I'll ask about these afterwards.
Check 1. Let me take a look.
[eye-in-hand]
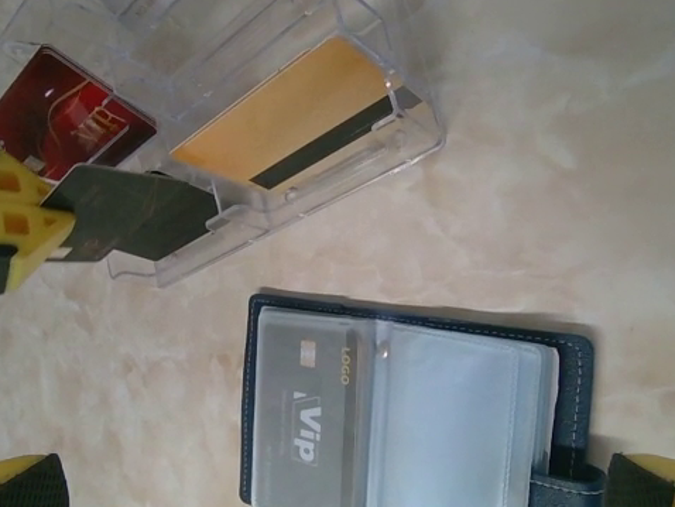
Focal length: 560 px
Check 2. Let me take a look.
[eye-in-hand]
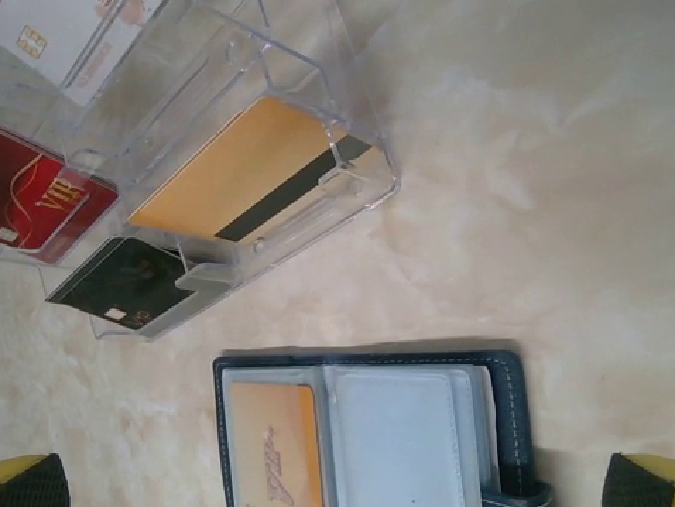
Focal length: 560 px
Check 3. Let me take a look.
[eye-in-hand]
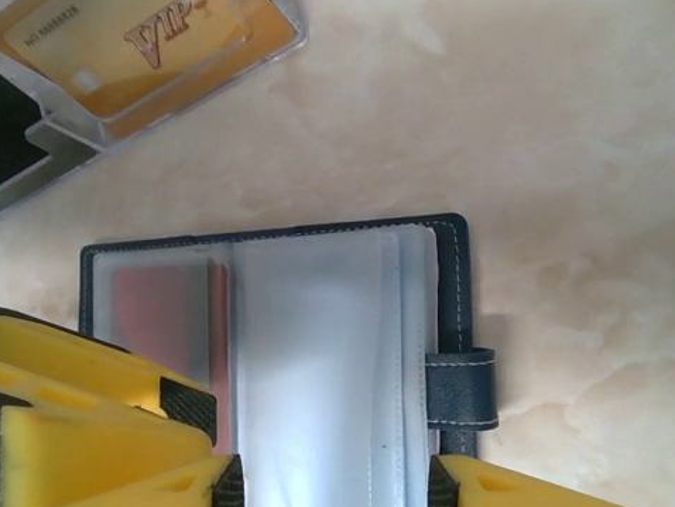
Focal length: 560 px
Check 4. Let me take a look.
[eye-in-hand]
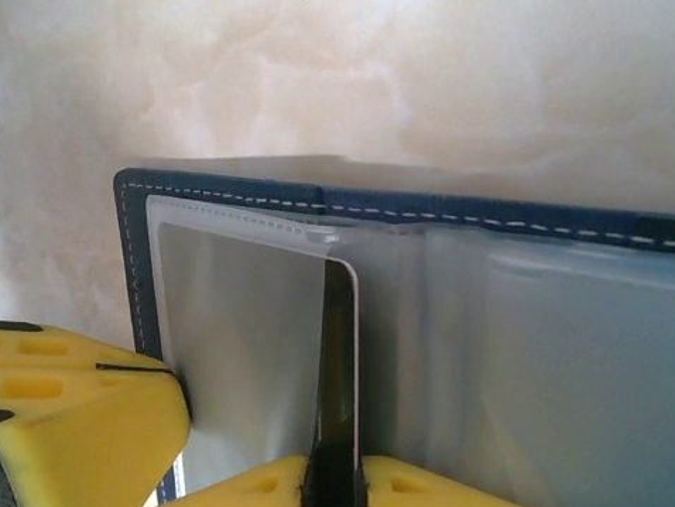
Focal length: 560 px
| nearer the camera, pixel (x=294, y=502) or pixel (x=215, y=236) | pixel (x=294, y=502) |
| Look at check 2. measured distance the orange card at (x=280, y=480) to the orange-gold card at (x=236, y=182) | 126 millimeters |
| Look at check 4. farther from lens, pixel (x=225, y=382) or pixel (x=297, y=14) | pixel (x=225, y=382) |
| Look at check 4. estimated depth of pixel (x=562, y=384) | 74 millimeters |
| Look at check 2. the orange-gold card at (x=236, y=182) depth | 212 millimeters |
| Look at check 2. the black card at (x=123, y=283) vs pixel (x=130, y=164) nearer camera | pixel (x=130, y=164) |
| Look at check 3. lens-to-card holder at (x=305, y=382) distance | 176 millimeters |
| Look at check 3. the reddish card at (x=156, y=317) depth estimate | 203 millimeters |
